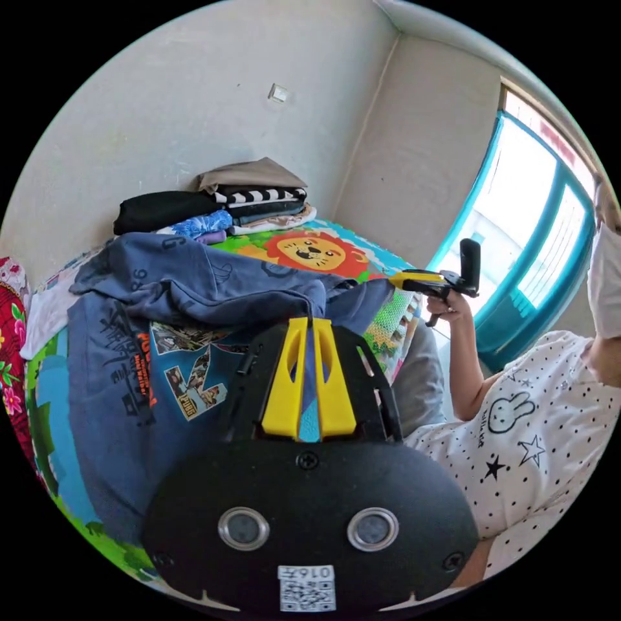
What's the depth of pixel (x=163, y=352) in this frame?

0.26 m

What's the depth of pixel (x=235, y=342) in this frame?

0.35 m

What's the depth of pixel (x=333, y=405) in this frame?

0.07 m

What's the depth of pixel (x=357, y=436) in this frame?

0.06 m

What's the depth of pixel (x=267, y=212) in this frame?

0.79 m

